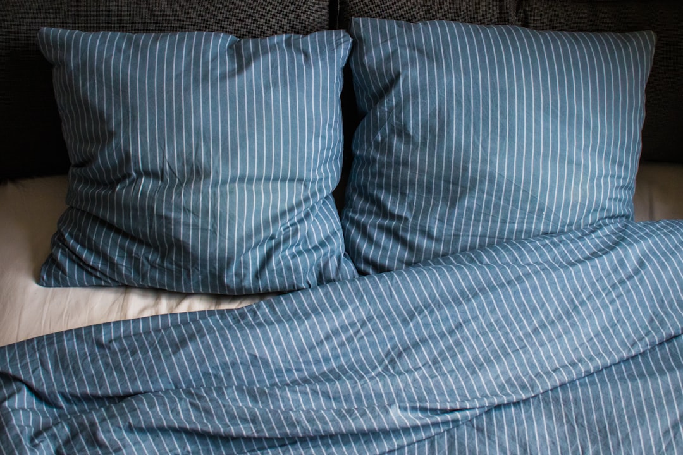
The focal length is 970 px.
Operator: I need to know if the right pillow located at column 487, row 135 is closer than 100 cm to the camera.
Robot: nope
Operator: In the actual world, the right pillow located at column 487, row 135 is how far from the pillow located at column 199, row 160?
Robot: I'd say 70 cm.
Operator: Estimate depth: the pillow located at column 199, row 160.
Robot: I'd say 231 cm.
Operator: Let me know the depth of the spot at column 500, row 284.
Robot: About 224 cm.
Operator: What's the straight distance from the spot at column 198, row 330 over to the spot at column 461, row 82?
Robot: They're about 88 cm apart.
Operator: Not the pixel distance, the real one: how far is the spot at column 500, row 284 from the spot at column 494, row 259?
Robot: roughly 9 cm
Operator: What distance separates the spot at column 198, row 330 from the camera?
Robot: It's 216 cm away.
